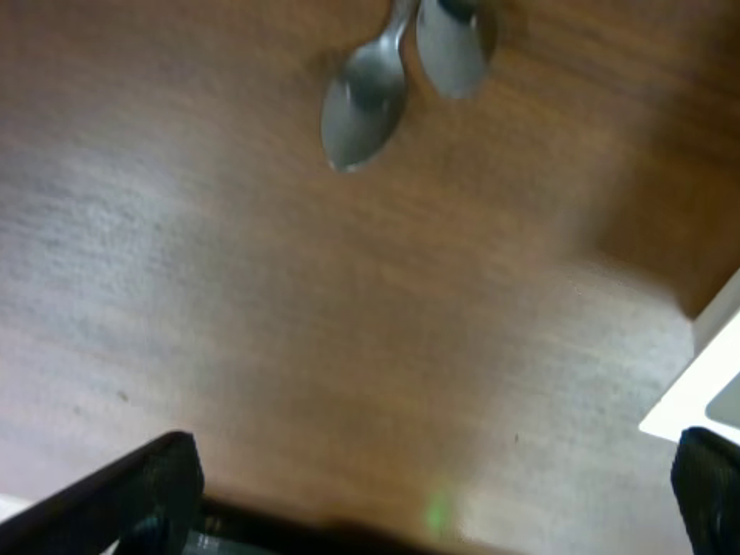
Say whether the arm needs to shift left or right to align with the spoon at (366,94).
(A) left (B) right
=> (A) left
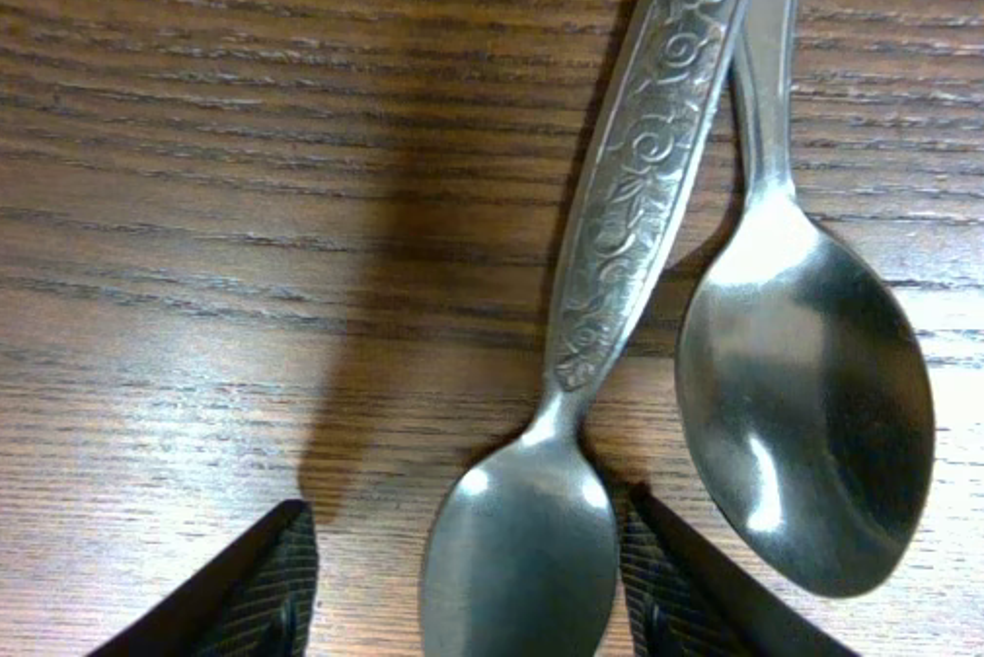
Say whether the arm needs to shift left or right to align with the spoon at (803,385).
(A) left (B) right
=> (B) right
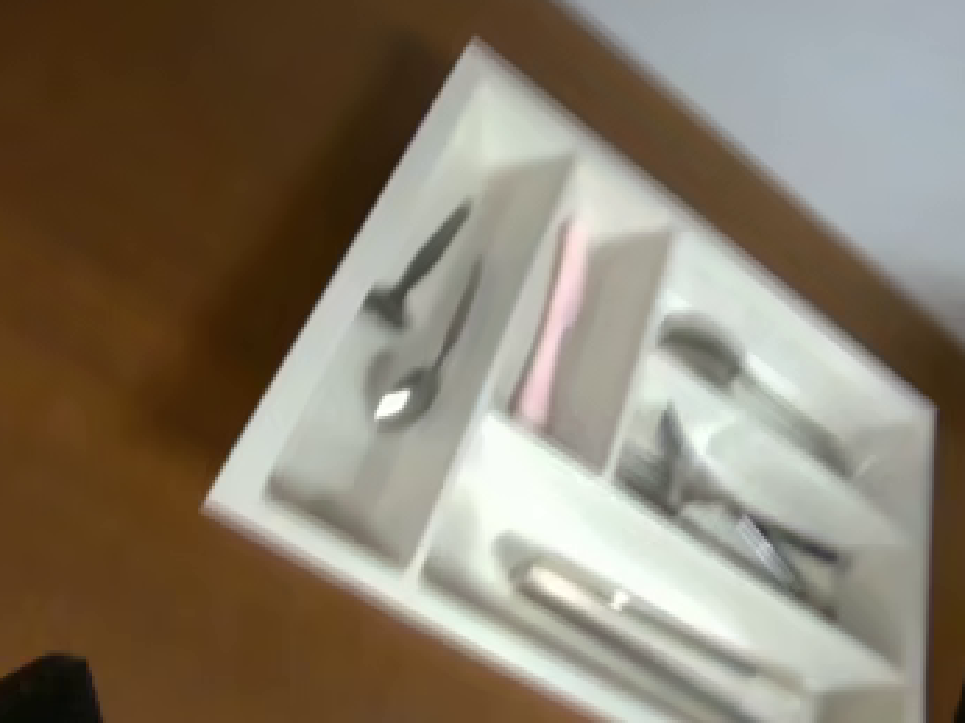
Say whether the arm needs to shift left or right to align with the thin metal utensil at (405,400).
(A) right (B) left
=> (B) left
